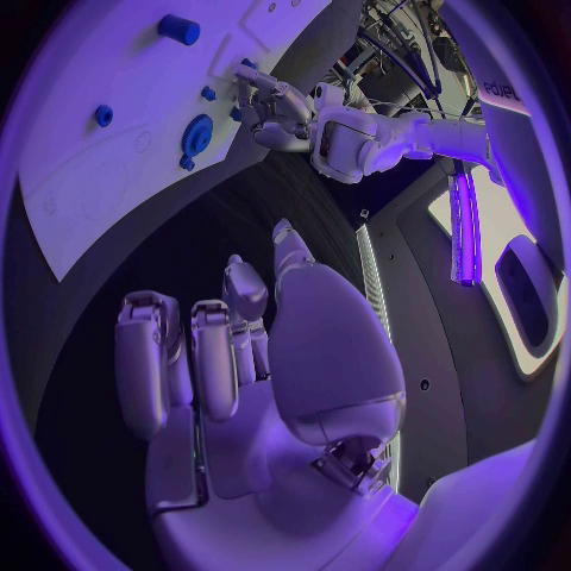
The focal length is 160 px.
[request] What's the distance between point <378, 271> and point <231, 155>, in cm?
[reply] 218.7 cm
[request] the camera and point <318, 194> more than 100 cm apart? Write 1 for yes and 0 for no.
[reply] 1
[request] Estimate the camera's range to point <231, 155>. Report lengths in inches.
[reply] 15.1 in
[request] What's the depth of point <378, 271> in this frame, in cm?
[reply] 197.3 cm
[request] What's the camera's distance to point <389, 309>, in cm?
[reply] 157.8 cm
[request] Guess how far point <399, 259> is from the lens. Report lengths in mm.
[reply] 1776 mm
